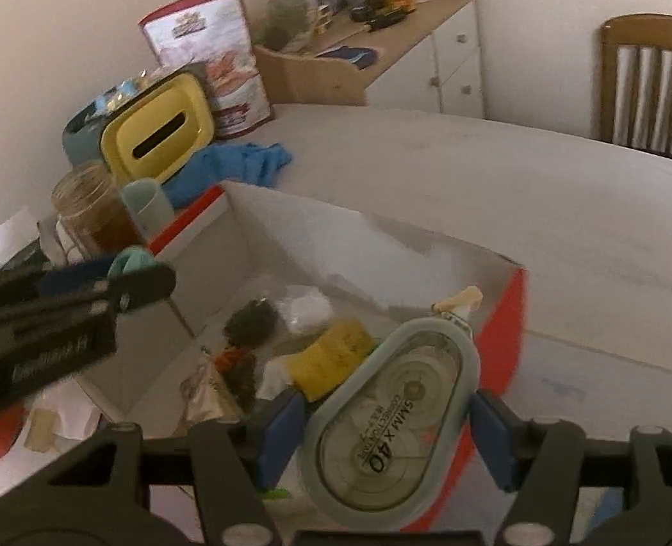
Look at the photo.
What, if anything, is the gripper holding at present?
The gripper is holding a grey-green correction tape dispenser.
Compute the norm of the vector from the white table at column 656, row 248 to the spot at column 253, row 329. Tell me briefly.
I get 384 mm.
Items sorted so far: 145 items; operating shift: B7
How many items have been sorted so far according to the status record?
According to the record, 145 items have been sorted so far.
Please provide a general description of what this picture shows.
The picture shows a robotic gripper holding a correction tape dispenser above an open white and red box of assorted small items on a pale table, with a jar, a cup, a blue cloth, a yellow-fronted container, a printed bag, a cabinet and a wooden chair beyond it.
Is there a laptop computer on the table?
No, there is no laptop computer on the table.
